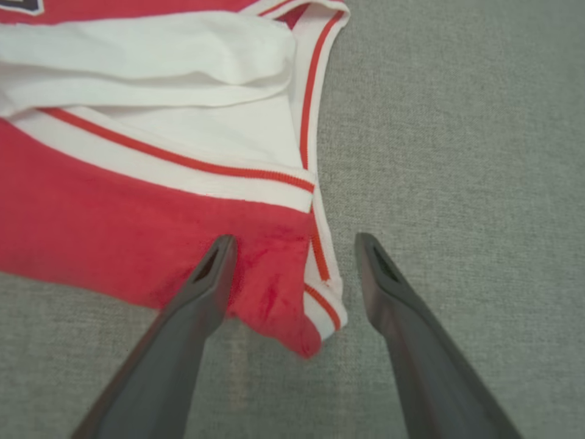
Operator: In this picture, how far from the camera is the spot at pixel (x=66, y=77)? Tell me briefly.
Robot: Maybe 4 in.
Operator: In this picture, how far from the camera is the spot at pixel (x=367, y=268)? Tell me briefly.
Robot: Maybe 4 in.
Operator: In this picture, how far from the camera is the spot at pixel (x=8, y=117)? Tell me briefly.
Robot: Maybe 4 in.
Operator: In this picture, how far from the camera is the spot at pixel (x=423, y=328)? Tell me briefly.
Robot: Maybe 3 in.
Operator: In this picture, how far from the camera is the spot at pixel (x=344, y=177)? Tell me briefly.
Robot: Maybe 5 in.
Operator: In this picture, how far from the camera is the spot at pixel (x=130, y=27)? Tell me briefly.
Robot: Maybe 5 in.
